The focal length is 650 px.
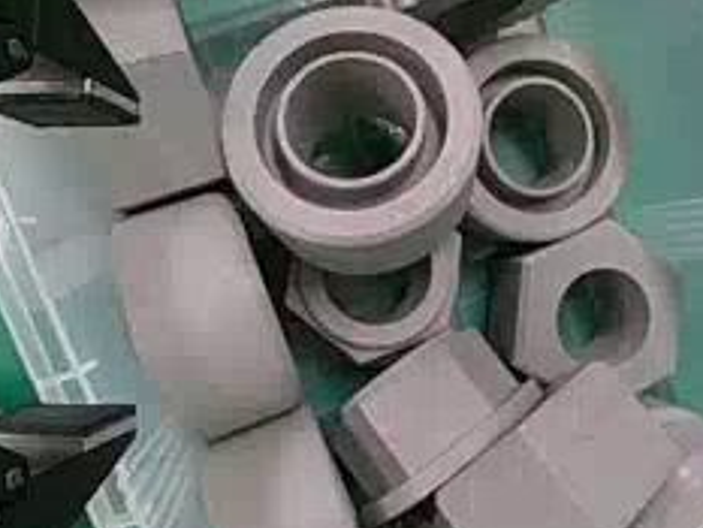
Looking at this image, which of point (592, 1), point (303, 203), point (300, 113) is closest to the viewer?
point (303, 203)

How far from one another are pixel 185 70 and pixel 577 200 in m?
0.185

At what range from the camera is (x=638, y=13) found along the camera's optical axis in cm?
28.2

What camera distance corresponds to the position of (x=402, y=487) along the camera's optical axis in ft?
0.850

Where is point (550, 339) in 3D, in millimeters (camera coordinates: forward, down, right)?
(304, 36, 95)

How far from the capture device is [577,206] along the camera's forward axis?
304 millimetres

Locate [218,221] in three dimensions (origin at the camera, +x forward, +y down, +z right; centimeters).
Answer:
(25.2, -1.6, -4.9)

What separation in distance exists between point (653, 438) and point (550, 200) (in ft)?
0.404

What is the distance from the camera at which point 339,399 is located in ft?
1.129

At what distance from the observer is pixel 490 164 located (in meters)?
0.300

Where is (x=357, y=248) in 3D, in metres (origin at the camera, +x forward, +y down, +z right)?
(0.239, -0.006, 0.003)

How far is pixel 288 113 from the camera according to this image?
0.256 m

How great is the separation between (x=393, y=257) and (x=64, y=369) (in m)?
0.121

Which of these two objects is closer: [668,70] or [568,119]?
[668,70]

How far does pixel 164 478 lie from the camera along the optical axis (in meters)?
0.229

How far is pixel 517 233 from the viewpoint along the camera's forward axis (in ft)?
0.991

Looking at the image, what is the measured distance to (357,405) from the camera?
274 millimetres

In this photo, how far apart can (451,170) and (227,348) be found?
10.5 cm

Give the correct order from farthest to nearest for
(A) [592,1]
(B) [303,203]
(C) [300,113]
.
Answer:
(A) [592,1] > (C) [300,113] > (B) [303,203]

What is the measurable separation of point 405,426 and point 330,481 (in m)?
0.038

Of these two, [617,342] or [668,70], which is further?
[617,342]

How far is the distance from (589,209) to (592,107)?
5.1 centimetres

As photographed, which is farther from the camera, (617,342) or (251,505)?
(617,342)
